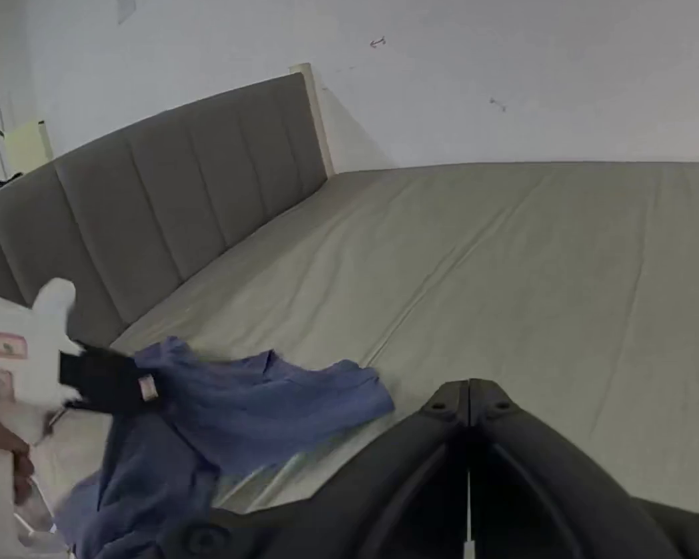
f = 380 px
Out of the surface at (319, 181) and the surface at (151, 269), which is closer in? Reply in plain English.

That would be the surface at (151, 269).

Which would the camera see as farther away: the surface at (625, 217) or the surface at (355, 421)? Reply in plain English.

Probably the surface at (625, 217).

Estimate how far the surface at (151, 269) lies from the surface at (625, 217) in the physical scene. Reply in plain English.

It's about 937 mm.

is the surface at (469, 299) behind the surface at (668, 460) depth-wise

yes

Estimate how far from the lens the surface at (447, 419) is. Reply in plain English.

Looks like 90 mm.

